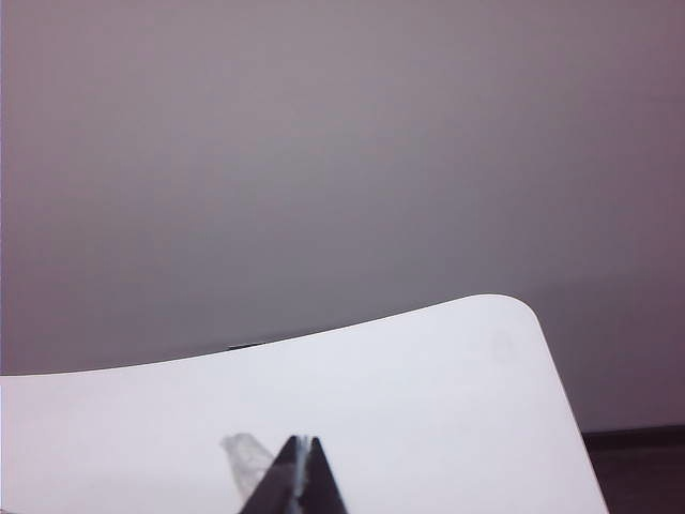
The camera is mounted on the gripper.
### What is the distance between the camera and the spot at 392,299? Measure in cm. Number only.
87.6

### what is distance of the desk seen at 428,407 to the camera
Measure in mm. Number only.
399

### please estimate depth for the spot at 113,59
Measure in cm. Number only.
68.7

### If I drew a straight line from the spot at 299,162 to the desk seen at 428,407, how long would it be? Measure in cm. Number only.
45.7

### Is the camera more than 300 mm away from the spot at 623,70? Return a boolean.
true

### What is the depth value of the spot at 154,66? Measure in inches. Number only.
27.1

